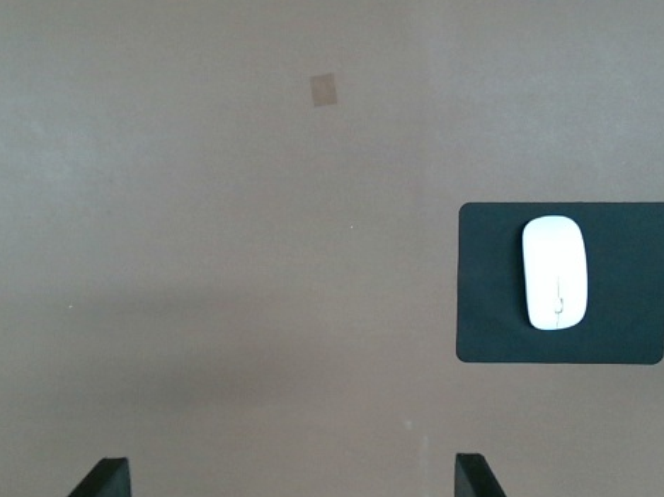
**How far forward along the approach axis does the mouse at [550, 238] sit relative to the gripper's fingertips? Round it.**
37 centimeters.

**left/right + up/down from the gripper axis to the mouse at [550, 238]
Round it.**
Right 22 centimeters, then up 5 centimeters.

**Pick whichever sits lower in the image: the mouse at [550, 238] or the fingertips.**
The fingertips.

